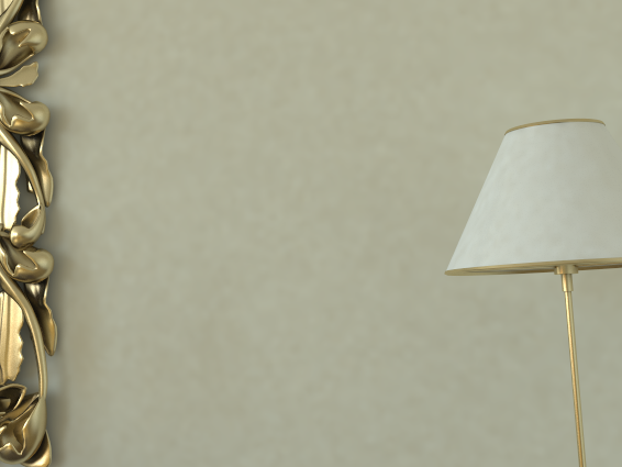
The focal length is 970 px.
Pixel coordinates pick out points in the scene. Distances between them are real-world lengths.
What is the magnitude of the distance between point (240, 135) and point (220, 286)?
32 centimetres

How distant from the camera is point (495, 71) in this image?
1939 mm

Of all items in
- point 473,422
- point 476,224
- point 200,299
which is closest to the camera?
point 476,224

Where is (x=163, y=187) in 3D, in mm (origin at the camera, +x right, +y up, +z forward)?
(-315, 98, 2062)

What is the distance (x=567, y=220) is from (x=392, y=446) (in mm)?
692

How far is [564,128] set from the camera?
1521 mm

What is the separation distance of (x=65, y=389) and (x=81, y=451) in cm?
13

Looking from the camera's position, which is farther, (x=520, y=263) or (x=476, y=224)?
(x=476, y=224)

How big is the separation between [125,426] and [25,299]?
1.14 feet

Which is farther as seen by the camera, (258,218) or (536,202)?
(258,218)

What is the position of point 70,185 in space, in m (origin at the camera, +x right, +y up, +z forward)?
(-0.53, 0.11, 2.10)

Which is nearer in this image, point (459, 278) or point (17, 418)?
point (459, 278)

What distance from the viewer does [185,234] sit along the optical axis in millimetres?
2045

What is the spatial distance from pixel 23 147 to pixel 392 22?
846 mm

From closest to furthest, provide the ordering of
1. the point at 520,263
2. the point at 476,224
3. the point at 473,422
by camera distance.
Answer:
1. the point at 520,263
2. the point at 476,224
3. the point at 473,422

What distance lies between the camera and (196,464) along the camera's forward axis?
2.01 meters

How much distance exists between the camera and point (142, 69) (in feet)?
6.85

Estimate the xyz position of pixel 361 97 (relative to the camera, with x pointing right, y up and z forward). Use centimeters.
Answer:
(10, 28, 199)

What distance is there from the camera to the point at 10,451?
6.61ft

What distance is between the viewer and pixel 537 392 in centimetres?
188

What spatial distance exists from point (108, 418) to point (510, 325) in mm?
852

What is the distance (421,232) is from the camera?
1948 millimetres

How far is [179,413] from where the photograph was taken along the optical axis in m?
2.02
